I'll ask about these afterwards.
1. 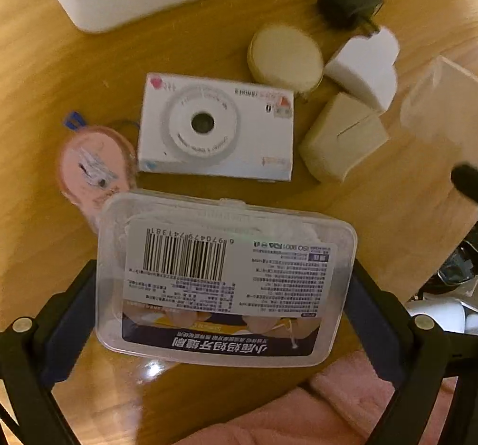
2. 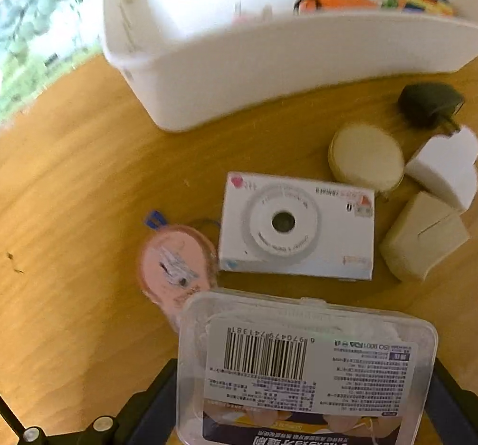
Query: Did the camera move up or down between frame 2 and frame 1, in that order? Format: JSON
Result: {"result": "down"}
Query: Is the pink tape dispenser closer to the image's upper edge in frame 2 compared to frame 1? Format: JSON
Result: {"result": "no"}
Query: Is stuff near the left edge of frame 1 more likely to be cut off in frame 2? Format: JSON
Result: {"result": "no"}
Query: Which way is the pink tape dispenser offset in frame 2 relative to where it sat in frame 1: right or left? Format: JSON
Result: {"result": "right"}
